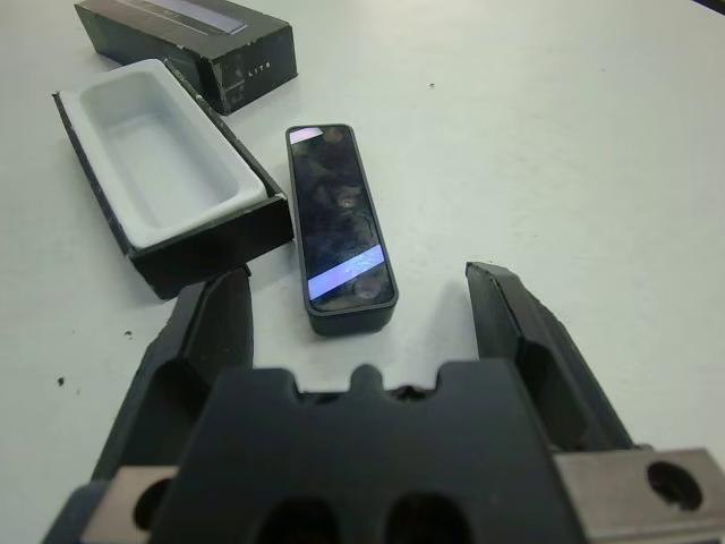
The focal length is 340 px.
Operator: From the camera, how far is the box located at (x=171, y=180)? Roughly is fine.
Robot: 15 cm
Operator: What's the camera's distance to the point at (x=506, y=204)? Roughly is fine.
Robot: 17 cm
Operator: hey which is further back, the point at (x=526, y=73) or the point at (x=235, y=152)
Robot: The point at (x=526, y=73)
Operator: Estimate the distance between the camera and the point at (x=93, y=296). Roughly is fine.
Robot: 13 cm
Operator: what is distance between the box located at (x=171, y=180) and the point at (x=526, y=73)
Roughly is fine.
Robot: 24 cm
Operator: how far is the point at (x=288, y=217) from the point at (x=506, y=204) in real life
Roughly is fine.
Robot: 11 cm
Operator: Is the point at (x=288, y=217) in excess of 30 cm from the lens?
Robot: Nope
Operator: Where along the depth axis is the point at (x=492, y=197), counting from the camera? Roughly is fine.
Robot: 17 cm
